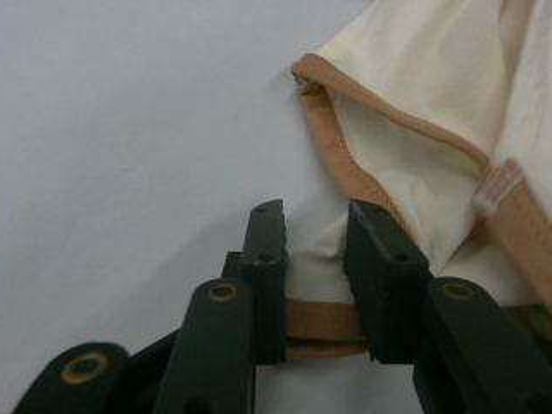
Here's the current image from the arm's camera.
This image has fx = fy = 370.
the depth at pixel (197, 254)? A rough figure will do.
About 0.11 meters.
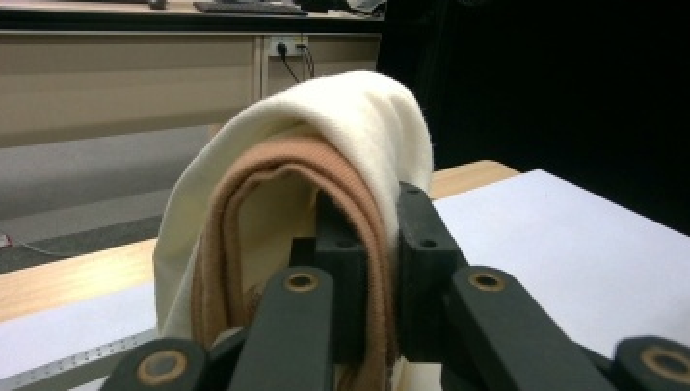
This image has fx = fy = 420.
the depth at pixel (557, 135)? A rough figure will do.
About 1.27 meters.
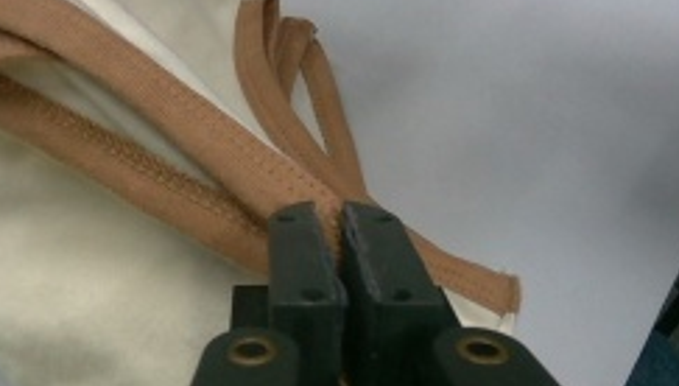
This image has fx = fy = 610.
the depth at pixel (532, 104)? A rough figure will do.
About 0.26 meters.
